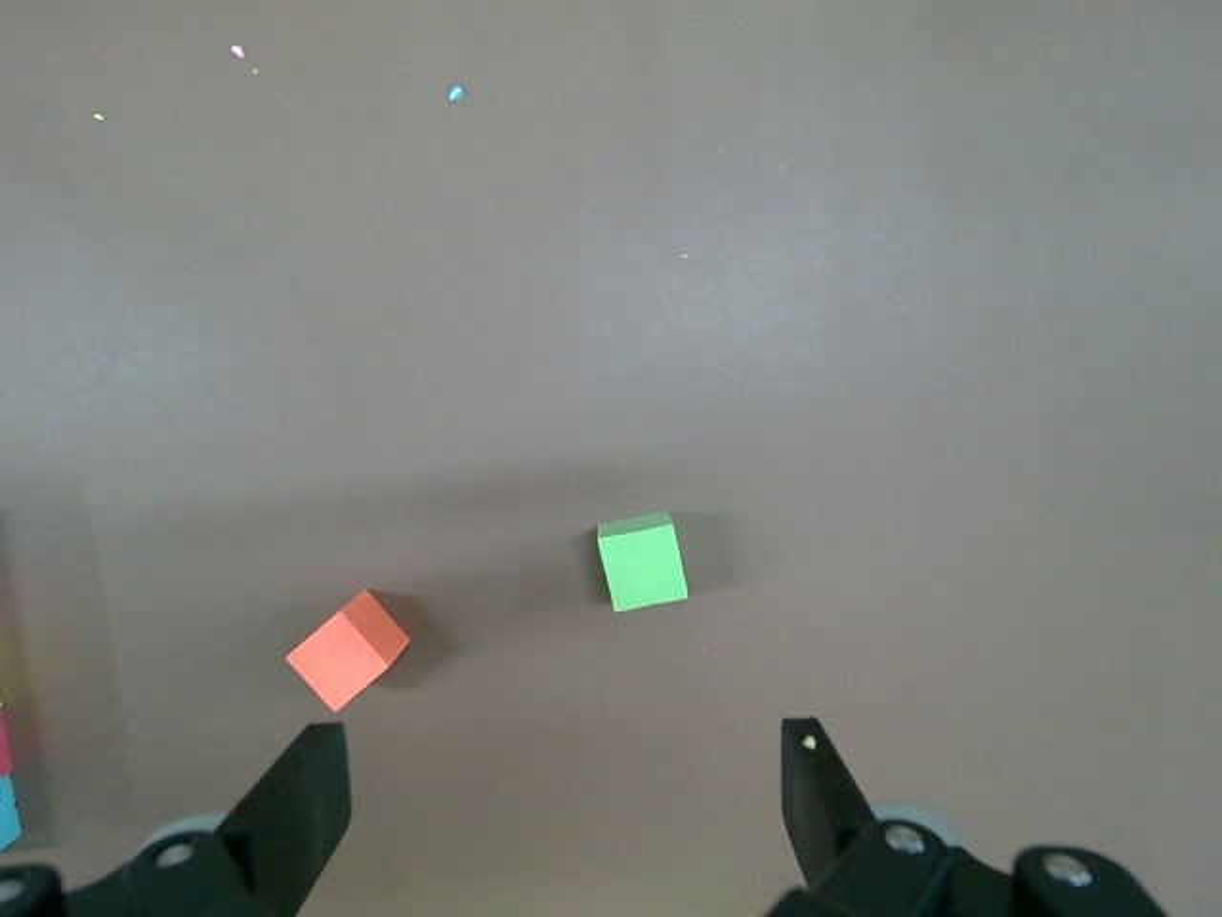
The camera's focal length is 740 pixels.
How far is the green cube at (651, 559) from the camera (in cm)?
56.5
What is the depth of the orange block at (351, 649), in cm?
56.9
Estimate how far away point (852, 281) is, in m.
0.594
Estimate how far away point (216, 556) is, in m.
0.632
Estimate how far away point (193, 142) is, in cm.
59.0
